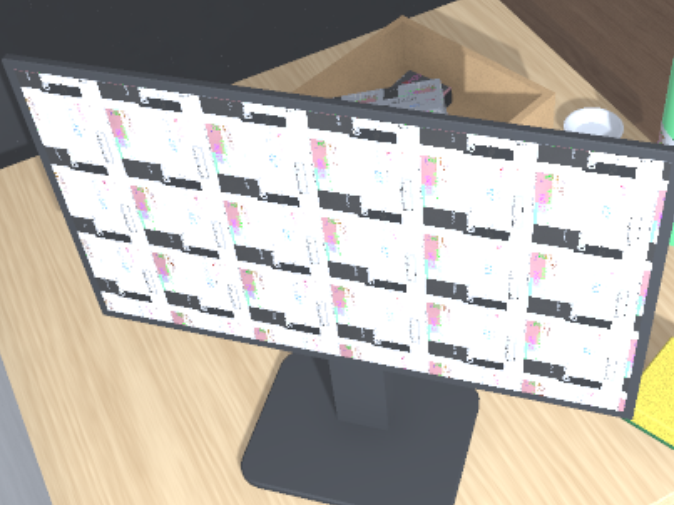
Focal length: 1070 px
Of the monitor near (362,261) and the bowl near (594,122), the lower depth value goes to the monitor.
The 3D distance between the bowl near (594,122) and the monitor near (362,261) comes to 61.4 centimeters.
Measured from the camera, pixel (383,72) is 148.3 centimeters away.
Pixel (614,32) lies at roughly 267.8 centimeters from the camera.
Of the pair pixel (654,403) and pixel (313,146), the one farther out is pixel (654,403).
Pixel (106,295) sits 105.3 centimeters from the camera.
